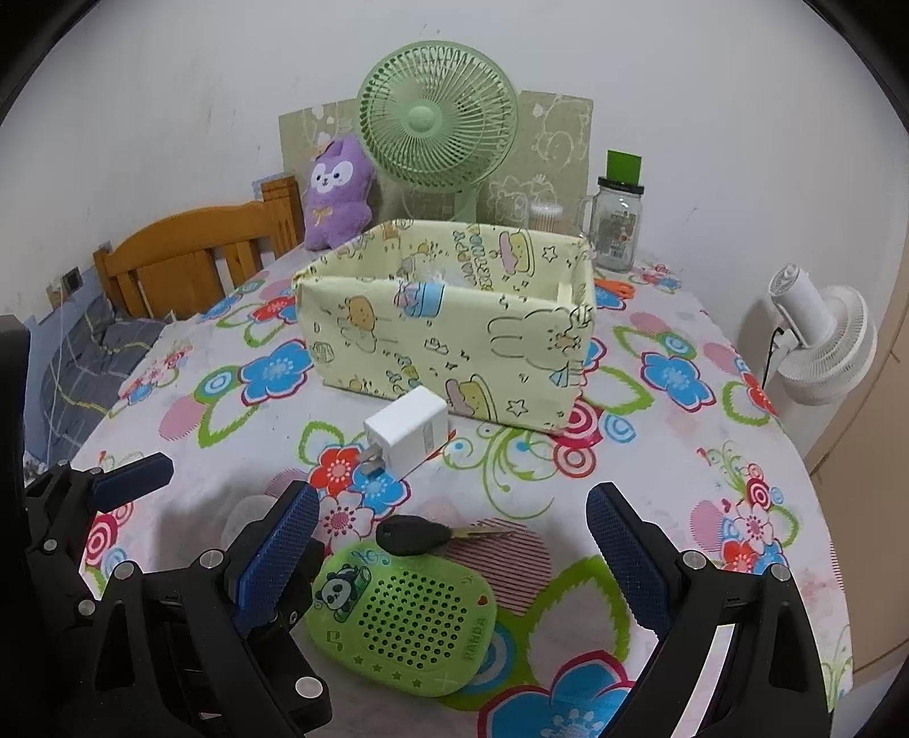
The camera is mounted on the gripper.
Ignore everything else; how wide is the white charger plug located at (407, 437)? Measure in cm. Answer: About 5.7 centimeters
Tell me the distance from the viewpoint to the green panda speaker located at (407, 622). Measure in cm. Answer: About 14.0 centimeters
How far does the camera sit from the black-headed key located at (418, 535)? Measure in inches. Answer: About 6.7 inches
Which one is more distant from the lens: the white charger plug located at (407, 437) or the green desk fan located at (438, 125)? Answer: The green desk fan
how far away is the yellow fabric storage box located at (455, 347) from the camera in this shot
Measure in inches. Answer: About 8.1 inches
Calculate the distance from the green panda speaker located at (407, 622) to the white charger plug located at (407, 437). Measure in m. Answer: About 0.101 meters
